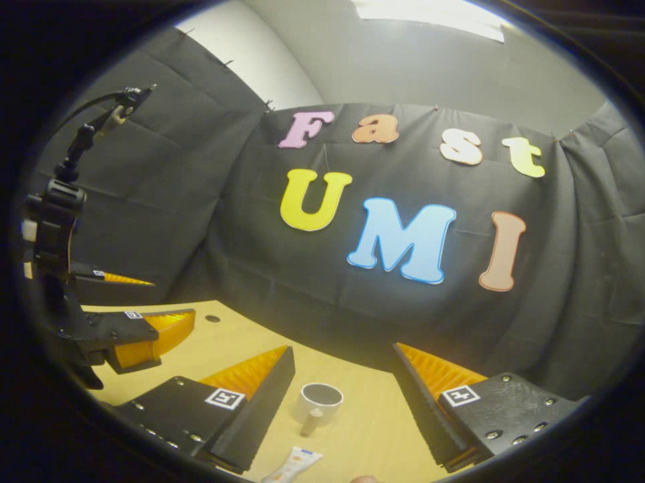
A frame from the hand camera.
Prompt: As seen in the photo, which lies farther from the camera: the surface at (338,205) or the surface at (486,294)?
Response: surface at (338,205)

Prompt: farther from camera: the surface at (474,310) or the surface at (260,122)?
Response: surface at (260,122)

Prompt: in the picture how much farther away the surface at (254,184) is than the surface at (296,210)
(in centimetres) No need to be exact. Leave out the unit.
Response: 15

